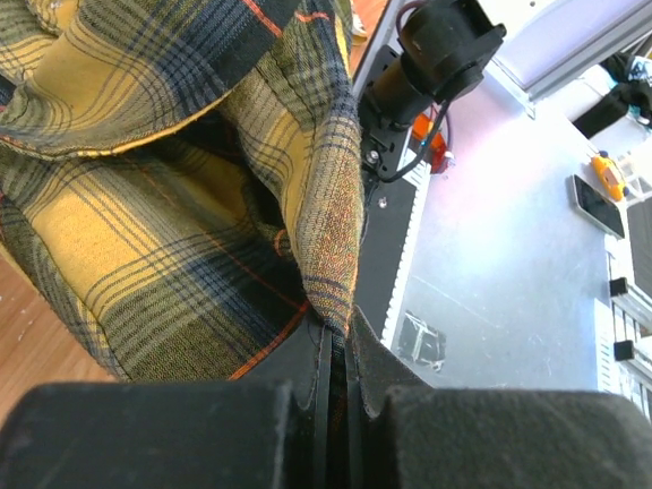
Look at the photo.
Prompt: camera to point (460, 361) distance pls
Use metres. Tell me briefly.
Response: Point (460, 361) sits 0.444 metres from the camera.

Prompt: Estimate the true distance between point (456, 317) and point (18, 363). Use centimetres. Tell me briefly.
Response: The straight-line distance between point (456, 317) and point (18, 363) is 37.8 centimetres.

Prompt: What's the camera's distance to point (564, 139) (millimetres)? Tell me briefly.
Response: From where the picture was taken, point (564, 139) is about 785 millimetres away.

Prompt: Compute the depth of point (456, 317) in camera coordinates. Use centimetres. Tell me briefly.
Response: The distance from the camera to point (456, 317) is 46.4 centimetres.

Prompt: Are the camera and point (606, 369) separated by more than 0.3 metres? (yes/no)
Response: yes

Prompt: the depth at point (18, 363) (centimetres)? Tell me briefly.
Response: The z-distance from the camera to point (18, 363) is 25.5 centimetres.

